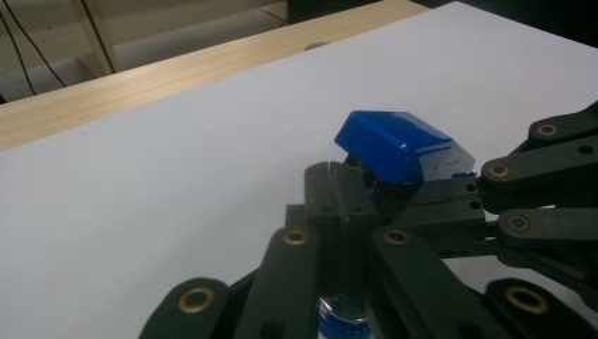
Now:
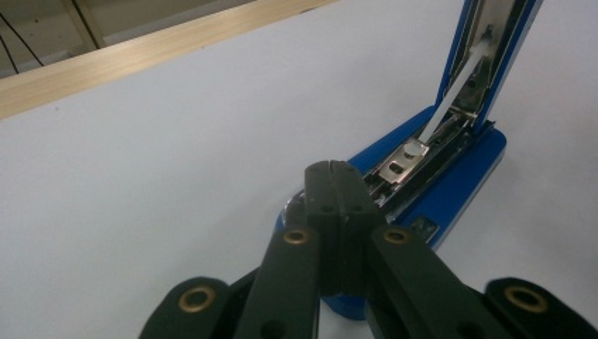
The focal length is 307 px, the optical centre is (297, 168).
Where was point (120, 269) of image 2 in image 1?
[138, 290]
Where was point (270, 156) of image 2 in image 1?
[275, 190]
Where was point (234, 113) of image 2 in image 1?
[244, 147]
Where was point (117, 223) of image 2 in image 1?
[136, 247]
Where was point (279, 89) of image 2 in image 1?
[286, 125]
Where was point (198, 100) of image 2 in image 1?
[211, 132]
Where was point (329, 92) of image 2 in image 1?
[331, 131]
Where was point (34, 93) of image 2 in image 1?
[57, 113]
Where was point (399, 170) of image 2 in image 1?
moved
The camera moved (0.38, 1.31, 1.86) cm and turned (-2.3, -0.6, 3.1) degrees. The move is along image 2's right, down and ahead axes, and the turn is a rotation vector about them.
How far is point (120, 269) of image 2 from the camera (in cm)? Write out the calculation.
Match in image 1: (138, 290)
Lens distortion: small
Without the rotation = (138, 290) rotated by (2.3, 0.6, -3.1) degrees = (151, 283)
Shift in x = 151 − 120 = 31 px
Pixels from centre = 151 − 297 = -146 px
Depth = (focal length × move right − pixels from centre × move ahead) ÷ shift = (307 × 0.38 − (-146) × 1.86) ÷ 31 = (116.66 − (-271.56)) ÷ 31 = 388.22 ÷ 31 = 12.5 cm
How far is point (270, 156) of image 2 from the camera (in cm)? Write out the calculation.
Match in image 1: (275, 190)
Lens distortion: small
Without the rotation = (275, 190) rotated by (2.3, 0.6, -3.1) degrees = (279, 179)
Shift in y = 179 − 156 = 23 px
Pixels from centre = 179 − 168 = 11 px
Depth = (focal length × move down − pixels from centre × move ahead) ÷ shift = (307 × 1.31 − 11 × 1.86) ÷ 23 = (402.17 − 20.46) ÷ 23 = 381.71 ÷ 23 = 16.6 cm
